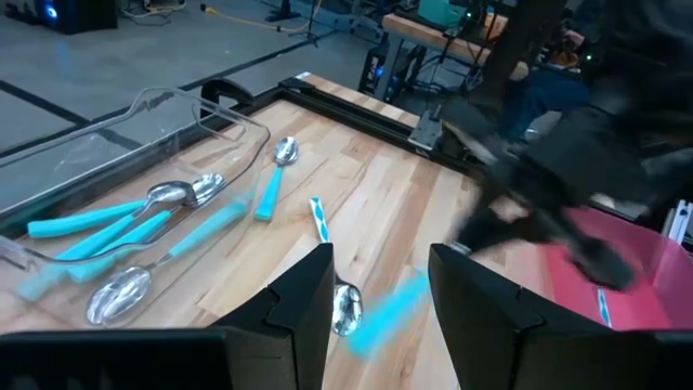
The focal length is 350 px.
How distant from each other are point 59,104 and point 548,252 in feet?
8.049

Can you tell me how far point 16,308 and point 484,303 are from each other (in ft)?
1.264

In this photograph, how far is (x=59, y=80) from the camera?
2118mm

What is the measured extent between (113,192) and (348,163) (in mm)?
341

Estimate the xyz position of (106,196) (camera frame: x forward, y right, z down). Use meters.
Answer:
(0.408, -0.286, -0.002)

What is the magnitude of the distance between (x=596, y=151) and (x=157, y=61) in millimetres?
3107

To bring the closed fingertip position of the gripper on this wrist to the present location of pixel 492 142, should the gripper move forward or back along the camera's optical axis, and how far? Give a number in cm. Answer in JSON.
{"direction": "forward", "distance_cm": 16.9}

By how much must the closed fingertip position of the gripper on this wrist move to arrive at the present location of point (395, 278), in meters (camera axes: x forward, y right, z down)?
(0.315, 0.045, 0.078)

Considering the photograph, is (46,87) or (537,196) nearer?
(537,196)

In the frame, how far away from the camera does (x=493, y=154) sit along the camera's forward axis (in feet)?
0.901

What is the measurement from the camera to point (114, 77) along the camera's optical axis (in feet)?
7.587

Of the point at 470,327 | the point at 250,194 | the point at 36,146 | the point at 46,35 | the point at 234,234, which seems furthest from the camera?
the point at 46,35

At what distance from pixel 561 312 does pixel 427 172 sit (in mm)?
592

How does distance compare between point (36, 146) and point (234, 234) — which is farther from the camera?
point (36, 146)

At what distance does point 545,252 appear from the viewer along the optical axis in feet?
1.760

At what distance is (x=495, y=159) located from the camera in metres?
0.270

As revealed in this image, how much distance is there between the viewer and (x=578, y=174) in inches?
8.68

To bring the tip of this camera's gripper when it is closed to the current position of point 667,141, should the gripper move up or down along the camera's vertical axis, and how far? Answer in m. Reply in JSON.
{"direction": "up", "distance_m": 0.056}

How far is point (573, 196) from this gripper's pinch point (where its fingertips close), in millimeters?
204

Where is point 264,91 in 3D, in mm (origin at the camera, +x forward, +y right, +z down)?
(702, -171, -215)

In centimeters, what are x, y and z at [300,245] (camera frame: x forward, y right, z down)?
(42.7, -6.0, 5.7)

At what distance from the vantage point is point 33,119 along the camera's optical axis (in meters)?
1.778

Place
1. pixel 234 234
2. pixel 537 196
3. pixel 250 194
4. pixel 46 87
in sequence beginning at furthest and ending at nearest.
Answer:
pixel 46 87
pixel 250 194
pixel 234 234
pixel 537 196

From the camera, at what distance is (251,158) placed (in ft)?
1.762

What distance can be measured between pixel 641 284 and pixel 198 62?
10.062 ft

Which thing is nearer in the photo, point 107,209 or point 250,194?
point 107,209

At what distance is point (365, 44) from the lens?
4.405 meters
